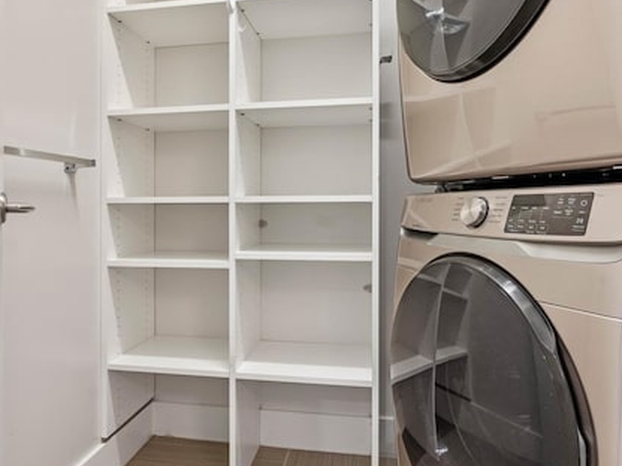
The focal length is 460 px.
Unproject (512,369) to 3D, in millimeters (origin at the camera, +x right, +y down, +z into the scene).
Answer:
(288, 196, 698)

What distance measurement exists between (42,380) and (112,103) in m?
0.88

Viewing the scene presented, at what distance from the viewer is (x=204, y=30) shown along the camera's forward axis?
1.59m

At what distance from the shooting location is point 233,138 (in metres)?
1.36

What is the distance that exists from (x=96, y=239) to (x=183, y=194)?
419 mm

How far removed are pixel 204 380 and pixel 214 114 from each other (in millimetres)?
1012

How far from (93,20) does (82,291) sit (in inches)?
33.5

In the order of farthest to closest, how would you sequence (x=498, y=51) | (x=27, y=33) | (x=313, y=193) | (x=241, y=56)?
1. (x=313, y=193)
2. (x=241, y=56)
3. (x=27, y=33)
4. (x=498, y=51)

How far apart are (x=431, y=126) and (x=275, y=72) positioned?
0.94m

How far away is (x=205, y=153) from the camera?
1.74 meters

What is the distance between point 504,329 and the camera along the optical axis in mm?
705

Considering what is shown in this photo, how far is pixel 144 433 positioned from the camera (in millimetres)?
1737

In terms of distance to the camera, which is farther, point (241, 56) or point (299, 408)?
point (299, 408)

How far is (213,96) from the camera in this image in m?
1.74

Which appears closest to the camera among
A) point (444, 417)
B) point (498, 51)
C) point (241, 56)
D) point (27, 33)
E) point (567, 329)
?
point (567, 329)

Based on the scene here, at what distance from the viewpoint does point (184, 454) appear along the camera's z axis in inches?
65.7

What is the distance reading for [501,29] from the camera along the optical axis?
0.71 m

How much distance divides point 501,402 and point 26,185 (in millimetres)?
1137

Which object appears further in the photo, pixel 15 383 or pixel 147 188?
pixel 147 188

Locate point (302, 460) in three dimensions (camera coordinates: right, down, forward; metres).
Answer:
(-0.04, 0.80, 1.67)

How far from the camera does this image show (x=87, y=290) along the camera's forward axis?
139 centimetres

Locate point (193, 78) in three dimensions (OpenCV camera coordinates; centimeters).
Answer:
(-47, -61, 174)

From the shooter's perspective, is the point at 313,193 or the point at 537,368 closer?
the point at 537,368
